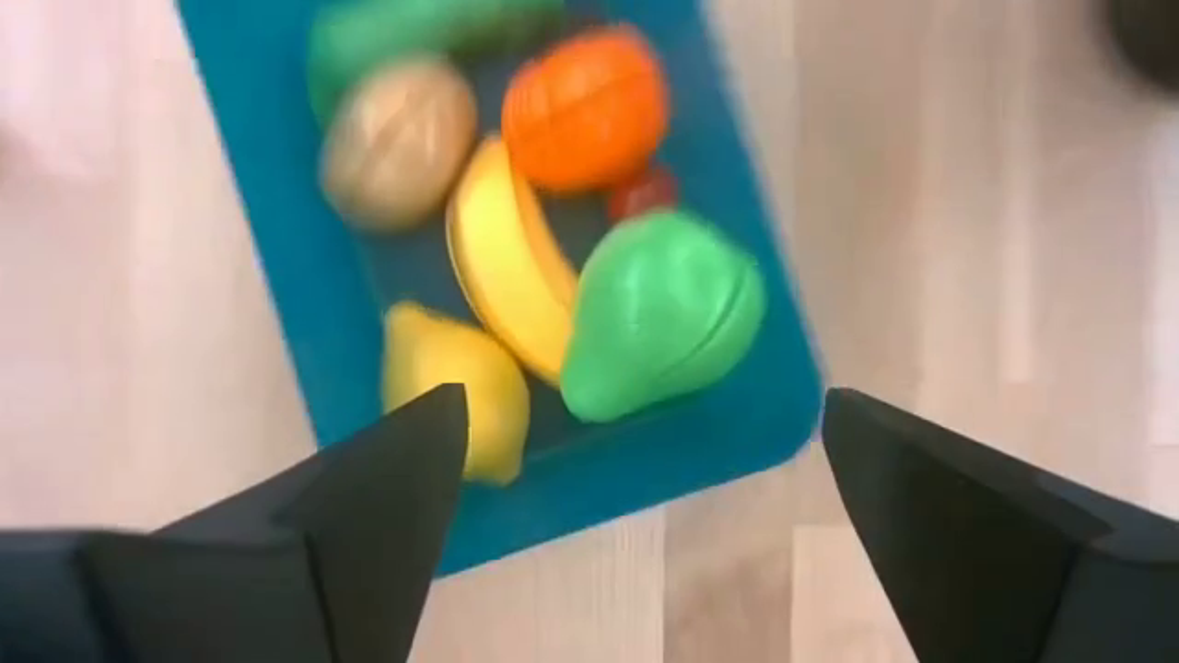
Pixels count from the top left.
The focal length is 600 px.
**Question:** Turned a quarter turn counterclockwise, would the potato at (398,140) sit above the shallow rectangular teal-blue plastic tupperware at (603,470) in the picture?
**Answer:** No.

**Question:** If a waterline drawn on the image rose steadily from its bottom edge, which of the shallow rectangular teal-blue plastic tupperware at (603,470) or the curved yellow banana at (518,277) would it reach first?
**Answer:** The shallow rectangular teal-blue plastic tupperware.

